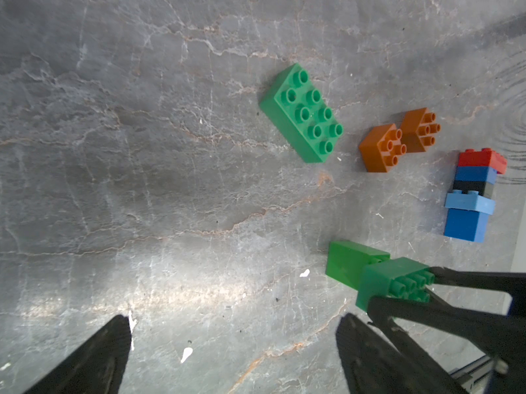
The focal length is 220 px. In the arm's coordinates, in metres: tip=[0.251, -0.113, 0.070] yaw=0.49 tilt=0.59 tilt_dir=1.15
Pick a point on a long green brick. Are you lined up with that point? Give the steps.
Long green brick: at (292, 104)
Going straight down, the gripper lands at: (188, 267)
Gap right in the picture ~ 0.069 m
Gap up in the picture ~ 0.104 m
Picture right, in the arm's axes = (cos(yaw), sin(yaw)) = (cos(0.49), sin(0.49)) = (0.882, 0.471)
Picture up, in the arm's axes = (-sin(yaw), cos(yaw)) = (-0.471, 0.882)
Move = gap right * picture right + gap up * picture up = 0.069 * (0.882, 0.471) + 0.104 * (-0.471, 0.882) = (0.012, 0.124) m
Target = tip + move = (0.251, -0.113) + (0.012, 0.124) = (0.263, 0.011) m
Distance to move = sqrt(0.012**2 + 0.124**2) = 0.125 m
Lined up (within 0.02 m)? 0.125 >= 0.02, so no
